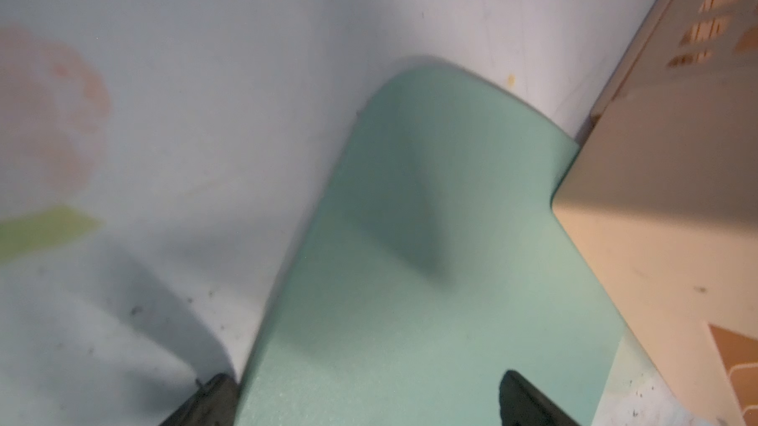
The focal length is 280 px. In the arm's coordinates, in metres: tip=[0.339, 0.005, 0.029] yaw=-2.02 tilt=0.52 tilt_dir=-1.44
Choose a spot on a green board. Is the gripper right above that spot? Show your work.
Green board: pixel (430, 297)
Where the gripper would land: (356, 343)
Error right in the picture ≈ 0.032 m
Error up in the picture ≈ 0.011 m
Picture right, in the arm's axes = (cos(yaw), sin(yaw)) = (cos(-2.02), sin(-2.02)) = (-0.434, -0.901)
Picture up, in the arm's axes = (-sin(yaw), cos(yaw)) = (0.901, -0.434)
Move = error right × picture right + error up × picture up = 0.032 × (-0.434, -0.901) + 0.011 × (0.901, -0.434) = (-0.004, -0.034) m
New position = tip + move = (0.339, 0.005) + (-0.004, -0.034) = (0.335, -0.029) m
Distance to move = √((-0.004)² + (-0.034)²) = 0.034 m
Lined up (within 0.02 m)? 0.034 ≥ 0.02, so no
